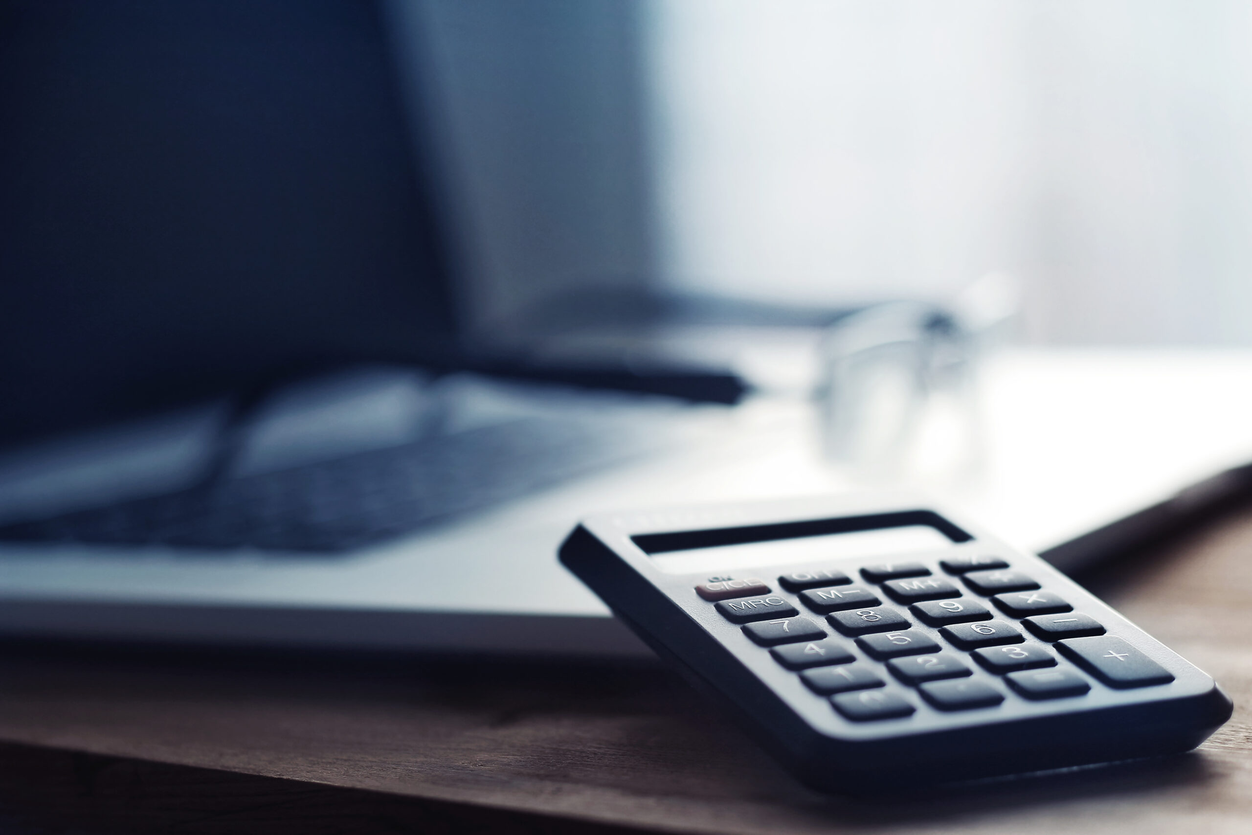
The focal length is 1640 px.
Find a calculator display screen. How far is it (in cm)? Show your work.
Position in the image: (803, 550)
Opposite edges: (655, 562), (950, 540)
Size in the image = √((950 − 655)² + (562 − 540)²) = 296 px
Actual size ≈ 5.4 cm
Distance from the camera = focal length × actual size ÷ size in the image = 1640 × 5.4 ÷ 296 = 29.9 cm
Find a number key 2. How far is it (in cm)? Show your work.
Position in the image: (927, 667)
Opposite edges: (888, 667), (968, 667)
Size in the image = 968 − 888 = 80 px
Actual size ≈ 1.2 cm
Distance from the camera = focal length × actual size ÷ size in the image = 1640 × 1.2 ÷ 80 = 24.6 cm
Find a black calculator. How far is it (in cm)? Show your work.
Position in the image: (890, 640)
Opposite edges: (565, 560), (1221, 720)
Size in the image = √((1221 − 565)² + (720 − 560)²) = 675 px
Actual size ≈ 10.4 cm
Distance from the camera = focal length × actual size ÷ size in the image = 1640 × 10.4 ÷ 675 = 25.3 cm
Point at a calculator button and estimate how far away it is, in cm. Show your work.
Position in the image: (1116, 661)
Opposite edges: (1058, 643), (1172, 680)
Size in the image = √((1172 − 1058)² + (680 − 643)²) = 120 px
Actual size ≈ 1.8 cm
Distance from the camera = focal length × actual size ÷ size in the image = 1640 × 1.8 ÷ 120 = 24.6 cm
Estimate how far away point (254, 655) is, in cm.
31.4
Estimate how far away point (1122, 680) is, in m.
0.24
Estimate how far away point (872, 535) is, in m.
0.31
